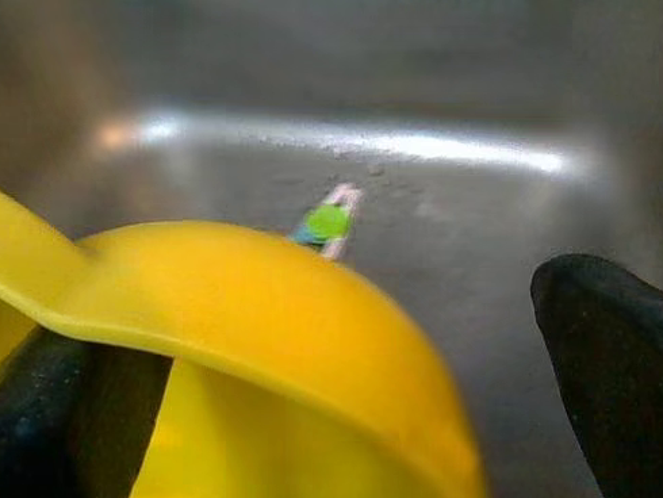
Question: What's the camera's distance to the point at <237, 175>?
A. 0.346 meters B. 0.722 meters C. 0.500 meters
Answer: A

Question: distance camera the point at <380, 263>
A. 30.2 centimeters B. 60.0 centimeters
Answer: A

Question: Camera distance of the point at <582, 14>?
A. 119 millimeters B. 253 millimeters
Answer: B

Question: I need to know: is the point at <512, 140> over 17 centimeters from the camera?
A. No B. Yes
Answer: B

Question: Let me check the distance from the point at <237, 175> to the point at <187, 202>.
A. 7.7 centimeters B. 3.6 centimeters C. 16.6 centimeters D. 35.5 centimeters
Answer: B

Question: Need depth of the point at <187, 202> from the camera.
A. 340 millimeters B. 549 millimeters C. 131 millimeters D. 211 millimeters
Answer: A

